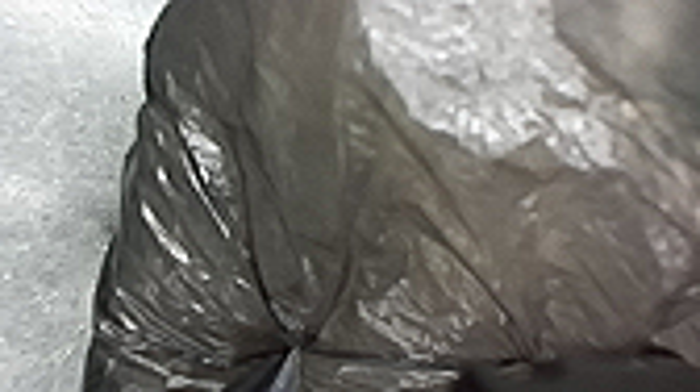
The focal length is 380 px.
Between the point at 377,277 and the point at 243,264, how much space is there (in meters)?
0.043

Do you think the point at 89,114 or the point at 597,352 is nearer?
the point at 597,352

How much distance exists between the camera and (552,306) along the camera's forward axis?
0.118m

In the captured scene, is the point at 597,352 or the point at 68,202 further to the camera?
the point at 68,202

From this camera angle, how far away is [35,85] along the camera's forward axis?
0.204 meters

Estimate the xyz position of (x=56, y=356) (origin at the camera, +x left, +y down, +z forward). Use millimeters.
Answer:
(156, 85, 201)

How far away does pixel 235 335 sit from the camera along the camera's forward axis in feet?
0.411

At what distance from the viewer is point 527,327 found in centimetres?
11.9

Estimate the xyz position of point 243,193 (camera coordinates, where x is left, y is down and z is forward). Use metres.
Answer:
(0.034, -0.001, 0.121)

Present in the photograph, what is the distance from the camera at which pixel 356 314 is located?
4.71 inches

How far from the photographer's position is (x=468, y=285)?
0.116 metres

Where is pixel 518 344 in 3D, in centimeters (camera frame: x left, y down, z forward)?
(-5.4, 4.7, 12.0)

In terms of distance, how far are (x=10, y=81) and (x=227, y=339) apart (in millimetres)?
190

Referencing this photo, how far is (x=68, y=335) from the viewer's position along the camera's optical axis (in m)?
0.204

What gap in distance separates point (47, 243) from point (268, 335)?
15.7cm

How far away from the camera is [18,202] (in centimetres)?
19.6

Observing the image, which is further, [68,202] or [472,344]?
[68,202]

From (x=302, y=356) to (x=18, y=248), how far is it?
0.571 feet

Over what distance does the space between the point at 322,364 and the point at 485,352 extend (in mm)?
53

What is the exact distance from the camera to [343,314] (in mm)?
120

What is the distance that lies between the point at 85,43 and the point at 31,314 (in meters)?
0.152
